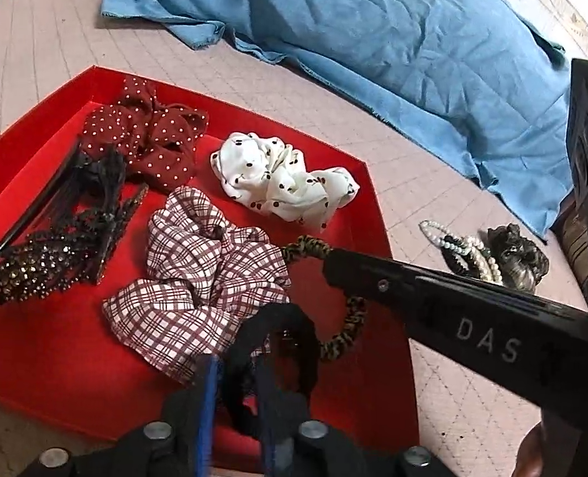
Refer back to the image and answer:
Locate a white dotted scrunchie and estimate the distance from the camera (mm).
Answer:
(284,178), 195 mm

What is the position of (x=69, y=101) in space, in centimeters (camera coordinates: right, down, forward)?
(-15.1, -10.3, 18.7)

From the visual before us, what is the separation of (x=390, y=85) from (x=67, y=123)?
47.9 cm

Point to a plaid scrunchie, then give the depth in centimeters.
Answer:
(196, 282), 13.5 centimeters

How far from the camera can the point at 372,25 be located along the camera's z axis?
447 millimetres

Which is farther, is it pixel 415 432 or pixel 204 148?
pixel 204 148

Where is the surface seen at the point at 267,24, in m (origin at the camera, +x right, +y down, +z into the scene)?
(-0.026, -0.335, 0.451)

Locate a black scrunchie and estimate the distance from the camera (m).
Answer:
(301,341), 0.140 m

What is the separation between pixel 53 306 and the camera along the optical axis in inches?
4.60

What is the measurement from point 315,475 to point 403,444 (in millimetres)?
89

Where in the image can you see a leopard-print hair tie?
(345, 332)

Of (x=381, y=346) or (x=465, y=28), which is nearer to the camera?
(x=381, y=346)

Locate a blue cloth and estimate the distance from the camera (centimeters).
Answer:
[351,17], 44.1 centimeters

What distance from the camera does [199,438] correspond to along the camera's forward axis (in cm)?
6.9

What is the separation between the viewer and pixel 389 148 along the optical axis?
1.393 ft

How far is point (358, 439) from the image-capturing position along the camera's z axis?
0.481 ft

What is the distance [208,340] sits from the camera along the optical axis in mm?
120

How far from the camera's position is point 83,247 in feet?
0.384

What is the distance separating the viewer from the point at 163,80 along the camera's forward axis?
0.975 feet

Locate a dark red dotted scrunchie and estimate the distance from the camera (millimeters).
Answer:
(146, 139), 183 millimeters

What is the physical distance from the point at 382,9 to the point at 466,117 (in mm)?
230

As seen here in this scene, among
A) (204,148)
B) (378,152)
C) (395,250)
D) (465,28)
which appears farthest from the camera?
(465,28)

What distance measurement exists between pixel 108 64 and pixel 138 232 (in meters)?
0.241
